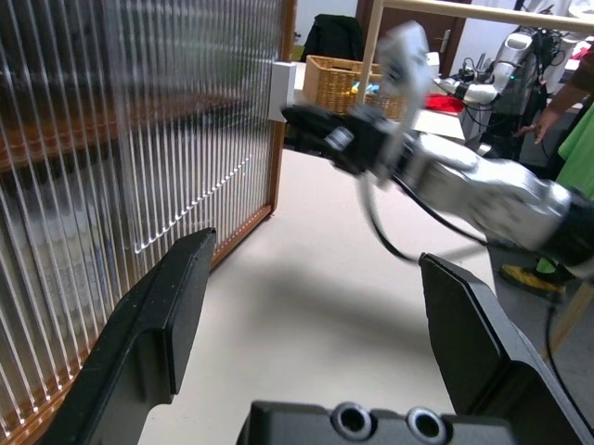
Please determine whether point [266, 18] is closer to the camera than point [324, 90]. Return a boolean. -> true
From the camera's point of view, is point [167, 274] or point [443, 120] farther away? -> point [443, 120]
How long would a straight line from point [266, 18] to point [324, 90] be, in centimeters? Just the number. -> 68.0
What is the true 3D distance from point [167, 274] to point [238, 308], in centimeters? Just the number. -> 25.3
Could you tell me how far apart point [405, 400] and point [540, 407] really are, in centimeters? Just the number. -> 21.7
